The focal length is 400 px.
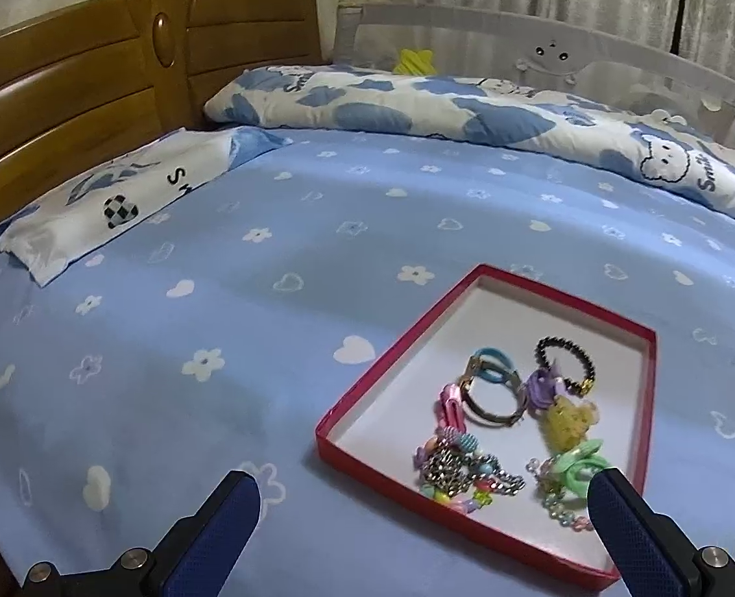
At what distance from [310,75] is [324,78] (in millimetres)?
62

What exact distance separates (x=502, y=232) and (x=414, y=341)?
0.299 meters

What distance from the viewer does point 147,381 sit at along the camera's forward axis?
326 millimetres

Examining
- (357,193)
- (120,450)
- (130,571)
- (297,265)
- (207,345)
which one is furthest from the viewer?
(357,193)

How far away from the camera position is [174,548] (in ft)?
0.220

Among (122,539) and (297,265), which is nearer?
(122,539)

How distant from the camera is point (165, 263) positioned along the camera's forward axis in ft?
1.696

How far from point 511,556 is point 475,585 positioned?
1.13 inches

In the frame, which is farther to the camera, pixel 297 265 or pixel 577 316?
pixel 297 265

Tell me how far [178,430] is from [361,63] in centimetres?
186.8

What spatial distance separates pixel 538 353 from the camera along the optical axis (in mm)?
347

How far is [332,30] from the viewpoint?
1614 millimetres

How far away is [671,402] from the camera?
0.952ft

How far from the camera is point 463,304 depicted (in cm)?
41.8

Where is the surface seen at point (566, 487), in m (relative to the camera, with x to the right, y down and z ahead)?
(0.133, 0.126, 0.223)

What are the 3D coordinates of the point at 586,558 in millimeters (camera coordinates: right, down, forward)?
(134, 160, 183)

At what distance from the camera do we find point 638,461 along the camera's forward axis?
23.0cm
